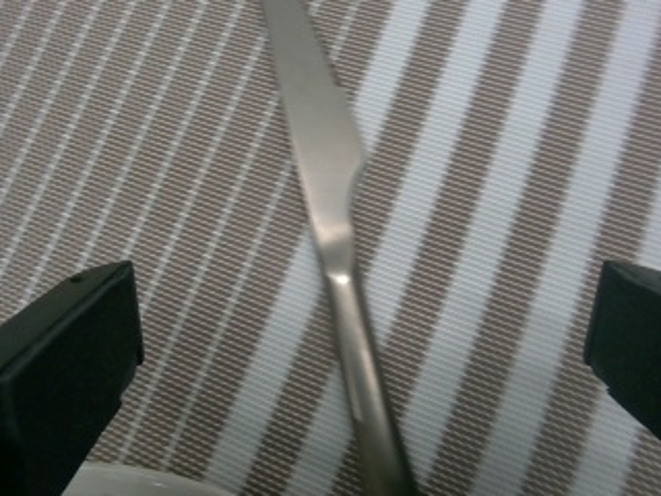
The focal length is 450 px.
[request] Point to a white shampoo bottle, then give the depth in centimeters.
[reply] not found
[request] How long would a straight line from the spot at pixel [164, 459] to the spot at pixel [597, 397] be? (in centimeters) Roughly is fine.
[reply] 12
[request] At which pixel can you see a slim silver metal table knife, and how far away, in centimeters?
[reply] [327, 176], 14 centimeters
